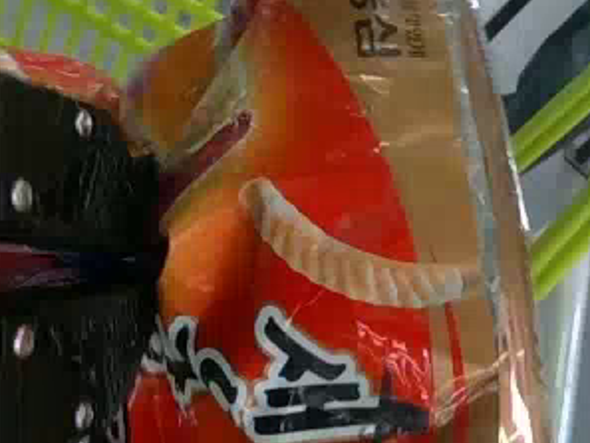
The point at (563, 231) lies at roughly 15.0cm from the camera.
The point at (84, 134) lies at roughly 15.4cm from the camera.
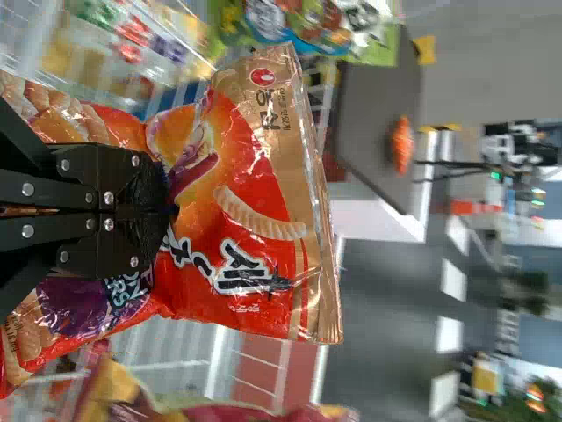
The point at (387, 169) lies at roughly 131.5cm from the camera.
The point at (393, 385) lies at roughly 371.4cm from the camera.
